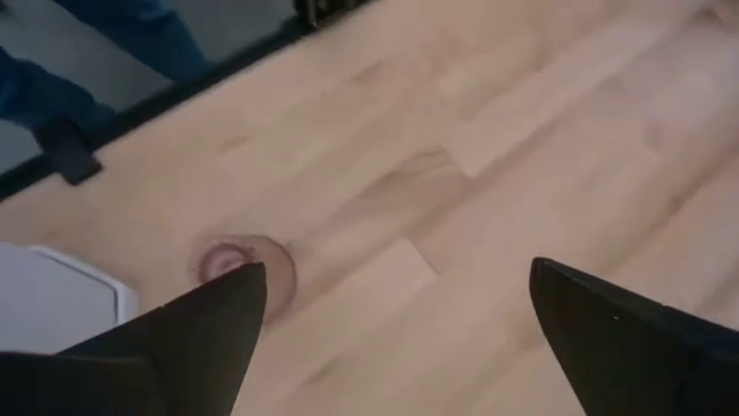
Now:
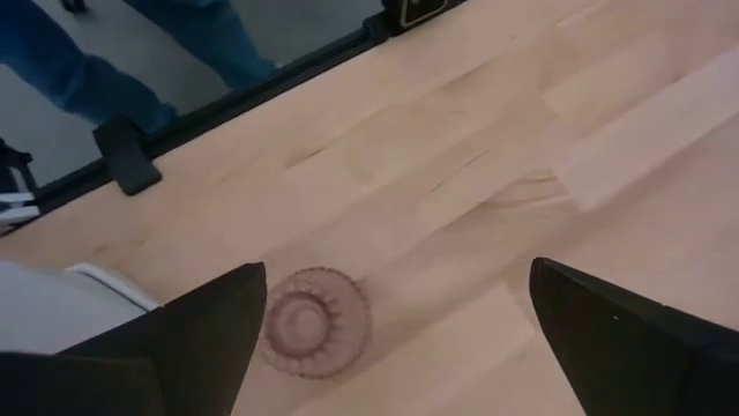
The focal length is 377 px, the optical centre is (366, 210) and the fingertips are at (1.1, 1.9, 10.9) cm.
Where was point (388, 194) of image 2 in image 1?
[309, 172]
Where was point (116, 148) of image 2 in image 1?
[59, 144]
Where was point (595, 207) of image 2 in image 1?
[478, 173]
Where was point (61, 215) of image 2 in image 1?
[10, 205]
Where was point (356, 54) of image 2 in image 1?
[271, 51]
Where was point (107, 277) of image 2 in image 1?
[60, 256]
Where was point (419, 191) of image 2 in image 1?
[335, 167]
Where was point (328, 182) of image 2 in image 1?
[257, 164]
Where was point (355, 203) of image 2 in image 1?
[281, 181]
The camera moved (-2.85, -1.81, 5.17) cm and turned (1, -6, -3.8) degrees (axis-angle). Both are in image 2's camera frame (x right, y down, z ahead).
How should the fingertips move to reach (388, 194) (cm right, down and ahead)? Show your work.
Match in image 1: (309, 172)
Lens distortion: small
Corrected for the turn = (309, 172) rotated by (-1, 6, 3.8) degrees = (351, 177)
Parallax in x = 351 - 388 = -37 px
Pixels from centre = 351 - 366 = -15 px
Depth = (focal length * move right - pixels from centre * move ahead) / parallax = (377 * (-2.85) - (-15) * 5.17) / (-37) = (-1074.45 - (-77.55)) / (-37) = -996.9 / (-37) = 26.9 cm
Right of the camera = (x - centre x) * depth / focal length = (388 - 366) * 26.9 / 377 = 1.6 cm
Down from the camera = (y - centre y) * depth / focal length = (194 - 210) * 26.9 / 377 = -1.1 cm
From the fingertips = (right, down, depth) - fingertips = (1.6, -1.1, 26.9) - (1.1, 1.9, 10.9) = (0.5, -3.0, 16.0) cm
Would closing now pinch that exact spot? no
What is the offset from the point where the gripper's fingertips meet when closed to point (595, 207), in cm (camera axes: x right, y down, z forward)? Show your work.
Match in image 1: (478, 173)
Lens distortion: small
Corrected for the turn = (478, 173) rotated by (-1, 6, 3.8) degrees = (524, 187)
Parallax in x = 524 - 595 = -71 px
Pixels from centre = 524 - 366 = 158 px
Depth = (focal length * move right - pixels from centre * move ahead) / parallax = (377 * (-2.85) - 158 * 5.17) / (-71) = (-1074.45 - 816.86) / (-71) = -1891.31 / (-71) = 26.6 cm
Right of the camera = (x - centre x) * depth / focal length = (595 - 366) * 26.6 / 377 = 16.2 cm
Down from the camera = (y - centre y) * depth / focal length = (207 - 210) * 26.6 / 377 = -0.2 cm
From the fingertips = (right, down, depth) - fingertips = (16.2, -0.2, 26.6) - (1.1, 1.9, 10.9) = (15.1, -2.1, 15.7) cm
Would closing now pinch that exact spot? no
